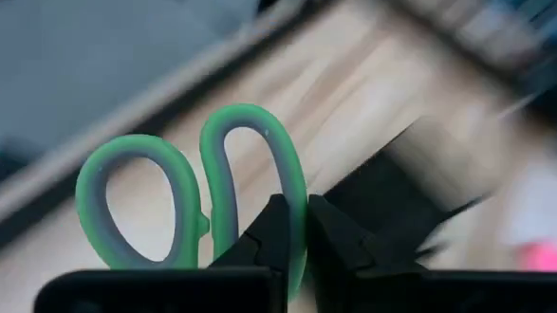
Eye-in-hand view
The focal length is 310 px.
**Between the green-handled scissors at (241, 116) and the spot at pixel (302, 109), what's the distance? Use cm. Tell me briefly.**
I'd say 29.6 cm.

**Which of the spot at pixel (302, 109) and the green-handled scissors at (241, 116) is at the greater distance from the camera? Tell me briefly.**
The spot at pixel (302, 109) lies farther out.

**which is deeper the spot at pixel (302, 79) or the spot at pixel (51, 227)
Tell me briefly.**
The farther one is the spot at pixel (302, 79).

